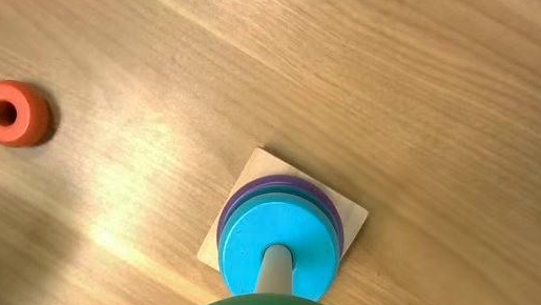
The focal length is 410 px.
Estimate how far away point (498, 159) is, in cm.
26.7
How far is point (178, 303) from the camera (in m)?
0.30
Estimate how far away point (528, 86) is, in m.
0.26
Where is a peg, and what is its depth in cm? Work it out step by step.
Location: (275, 271)
Edges: (260, 268), (292, 269)
Size in pixels = √((292 - 260)² + (269 - 268)²) = 32 px
Real size ≈ 1.3 cm
Distance from the camera = focal length · real size / size in pixels = 410 · 1.3 / 32 = 16.7 cm
